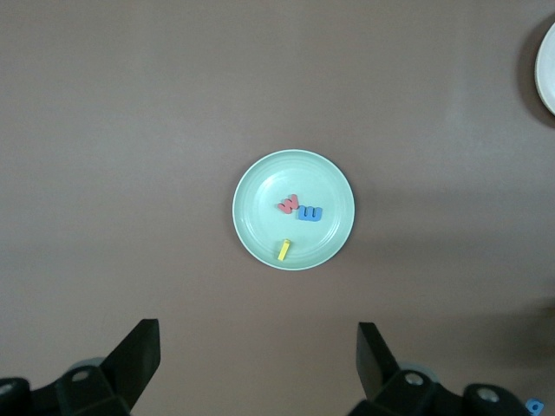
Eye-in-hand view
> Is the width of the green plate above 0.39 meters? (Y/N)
N.
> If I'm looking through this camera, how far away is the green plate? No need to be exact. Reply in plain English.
From where the picture was taken, the green plate is about 0.56 meters away.
